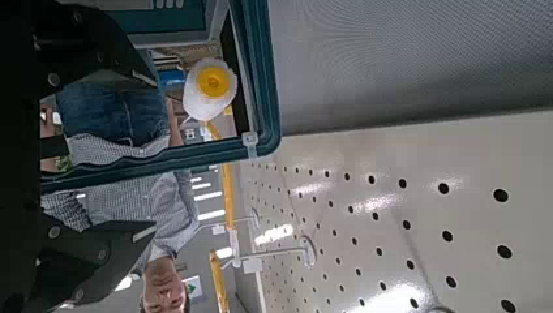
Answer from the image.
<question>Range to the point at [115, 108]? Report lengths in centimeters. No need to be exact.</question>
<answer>108 centimeters</answer>
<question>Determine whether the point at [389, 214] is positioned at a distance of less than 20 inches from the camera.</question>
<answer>yes</answer>
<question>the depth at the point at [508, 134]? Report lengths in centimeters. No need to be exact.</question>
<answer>13 centimeters</answer>
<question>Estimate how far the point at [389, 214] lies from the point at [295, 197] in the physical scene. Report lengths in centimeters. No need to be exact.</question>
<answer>14 centimeters</answer>
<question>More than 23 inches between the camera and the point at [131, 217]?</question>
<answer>yes</answer>
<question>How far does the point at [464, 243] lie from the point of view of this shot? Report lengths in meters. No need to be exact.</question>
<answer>0.16 meters</answer>
